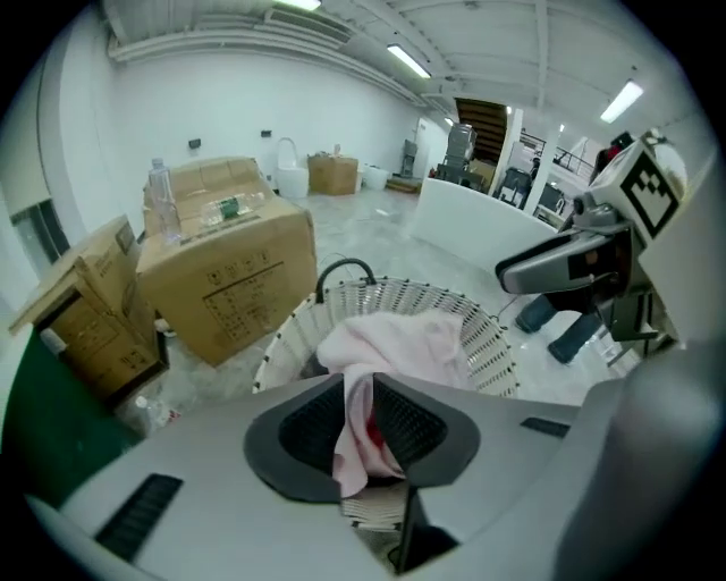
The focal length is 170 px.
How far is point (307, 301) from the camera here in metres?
0.29

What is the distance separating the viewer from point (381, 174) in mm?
3379

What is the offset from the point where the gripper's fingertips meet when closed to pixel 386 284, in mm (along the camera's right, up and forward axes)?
(52, 66, 234)

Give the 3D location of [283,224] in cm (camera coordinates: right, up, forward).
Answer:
(-22.3, 20.1, 47.4)

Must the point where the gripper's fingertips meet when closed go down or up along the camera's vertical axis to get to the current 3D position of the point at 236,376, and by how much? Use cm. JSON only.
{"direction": "down", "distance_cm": 25.5}

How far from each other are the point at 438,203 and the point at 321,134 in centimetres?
265.7

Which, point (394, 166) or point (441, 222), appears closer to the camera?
point (441, 222)

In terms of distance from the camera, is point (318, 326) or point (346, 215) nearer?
point (318, 326)

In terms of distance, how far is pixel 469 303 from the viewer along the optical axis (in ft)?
1.06

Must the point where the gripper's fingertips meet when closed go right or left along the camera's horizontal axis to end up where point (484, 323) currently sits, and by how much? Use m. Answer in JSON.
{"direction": "right", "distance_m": 0.250}

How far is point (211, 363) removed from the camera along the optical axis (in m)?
0.48

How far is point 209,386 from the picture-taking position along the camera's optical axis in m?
0.45

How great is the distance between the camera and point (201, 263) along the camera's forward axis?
33.8cm

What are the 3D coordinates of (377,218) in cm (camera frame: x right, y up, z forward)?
(23.7, 84.3, 189.9)

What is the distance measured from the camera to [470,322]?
320 millimetres

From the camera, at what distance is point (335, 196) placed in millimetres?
2557

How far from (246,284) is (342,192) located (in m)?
2.79

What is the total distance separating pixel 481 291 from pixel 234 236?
1386mm

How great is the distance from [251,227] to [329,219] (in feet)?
4.66

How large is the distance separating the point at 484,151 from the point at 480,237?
12.873 feet

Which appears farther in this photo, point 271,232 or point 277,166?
point 277,166

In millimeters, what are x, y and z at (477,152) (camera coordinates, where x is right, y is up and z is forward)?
(2936, 3378, 2976)

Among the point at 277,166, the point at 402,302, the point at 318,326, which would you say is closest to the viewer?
the point at 318,326

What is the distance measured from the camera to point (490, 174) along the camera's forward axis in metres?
2.57

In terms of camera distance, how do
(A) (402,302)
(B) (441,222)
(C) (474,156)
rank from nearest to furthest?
1. (A) (402,302)
2. (B) (441,222)
3. (C) (474,156)

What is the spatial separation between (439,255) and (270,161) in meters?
2.84

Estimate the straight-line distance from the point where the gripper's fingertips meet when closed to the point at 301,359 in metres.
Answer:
0.23
